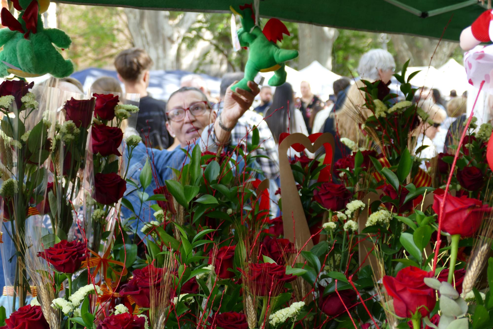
Give me the range from the camera to the spot at pixel (82, 138). [meters] -> About 1.51 metres.
How far off is the green dragon plush toy located at (262, 48) from the spot at pixel (82, 138) (meters)? -> About 0.53 metres.
camera to the spot at pixel (11, 66) distance pls
[meters] -> About 1.50 metres.
Roughly how far is the spot at pixel (40, 118) from the cardboard heart decoration located at (290, 189) in the actual scene (meters)? -> About 0.59 metres.
